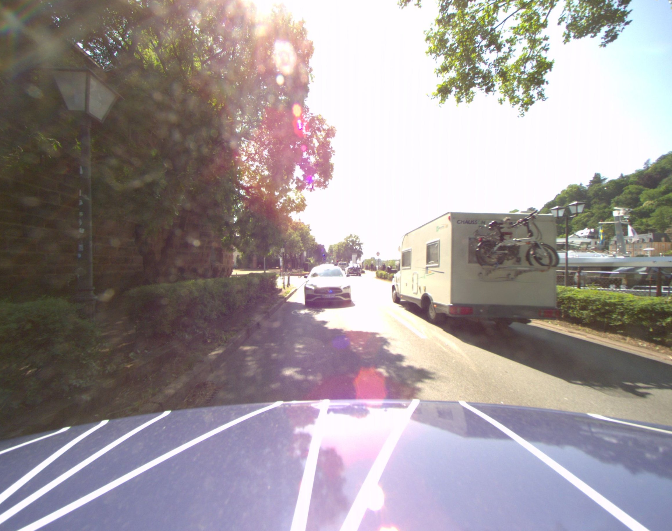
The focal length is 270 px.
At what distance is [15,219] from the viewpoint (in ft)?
24.5

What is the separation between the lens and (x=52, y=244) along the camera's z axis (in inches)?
338

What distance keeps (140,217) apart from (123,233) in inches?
379

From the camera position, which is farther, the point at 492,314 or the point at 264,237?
the point at 264,237

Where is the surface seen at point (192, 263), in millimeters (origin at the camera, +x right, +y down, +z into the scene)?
(-8580, -88, 15490)

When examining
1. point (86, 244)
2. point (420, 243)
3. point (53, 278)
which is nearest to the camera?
point (420, 243)

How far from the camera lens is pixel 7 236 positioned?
7.22 metres

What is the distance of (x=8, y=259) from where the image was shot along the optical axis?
7.27 m

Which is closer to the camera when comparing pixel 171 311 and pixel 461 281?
pixel 171 311

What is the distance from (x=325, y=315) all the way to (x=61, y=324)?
21.9 feet

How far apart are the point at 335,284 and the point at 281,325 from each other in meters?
3.51

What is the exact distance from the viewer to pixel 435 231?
20.8 feet

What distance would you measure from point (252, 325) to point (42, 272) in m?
7.64

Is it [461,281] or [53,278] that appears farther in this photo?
[53,278]

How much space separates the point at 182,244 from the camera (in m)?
15.3

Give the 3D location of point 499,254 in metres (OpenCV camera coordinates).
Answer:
(2.93, -0.20, 4.91)

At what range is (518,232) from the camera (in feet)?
14.6

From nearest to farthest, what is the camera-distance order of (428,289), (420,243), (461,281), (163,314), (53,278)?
1. (163,314)
2. (461,281)
3. (428,289)
4. (420,243)
5. (53,278)

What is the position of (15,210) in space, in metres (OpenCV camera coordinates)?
(-9.45, -1.62, 7.46)

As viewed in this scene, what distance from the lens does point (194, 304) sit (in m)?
4.57

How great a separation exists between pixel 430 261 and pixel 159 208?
5923mm

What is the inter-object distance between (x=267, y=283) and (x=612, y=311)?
9.80m

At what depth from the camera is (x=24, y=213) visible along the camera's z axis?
25.3ft
